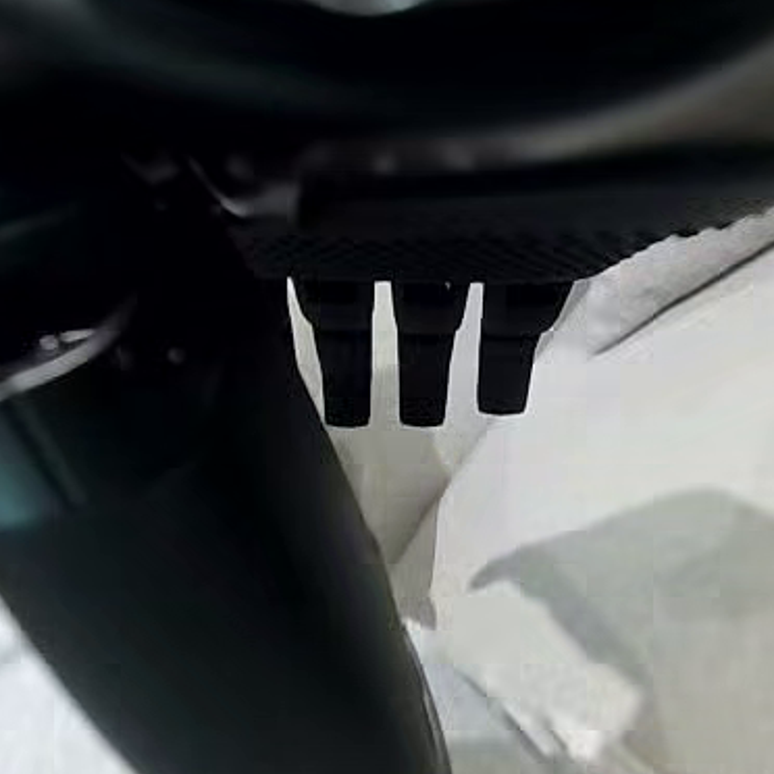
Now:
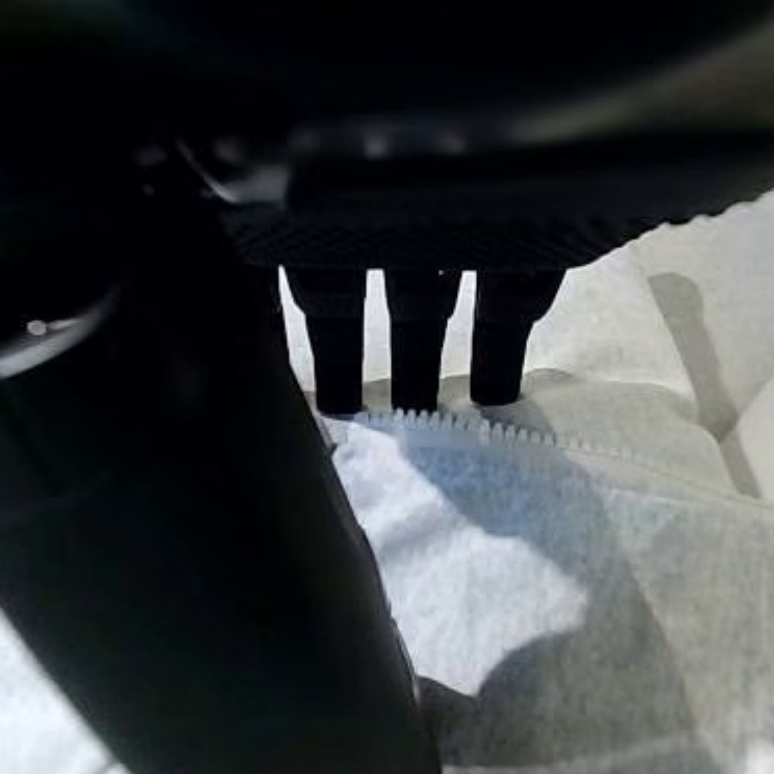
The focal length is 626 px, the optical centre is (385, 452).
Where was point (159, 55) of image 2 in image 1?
on the gripper
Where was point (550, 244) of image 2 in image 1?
on the gripper
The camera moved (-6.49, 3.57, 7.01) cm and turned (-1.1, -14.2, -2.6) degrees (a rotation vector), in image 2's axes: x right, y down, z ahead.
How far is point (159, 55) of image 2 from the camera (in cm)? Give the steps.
Match in image 1: it moves with the camera, so can't triangulate
Estimated depth ≈ 4.9 cm
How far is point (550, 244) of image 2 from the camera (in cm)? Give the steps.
Match in image 1: it moves with the camera, so can't triangulate
Estimated depth ≈ 6.8 cm
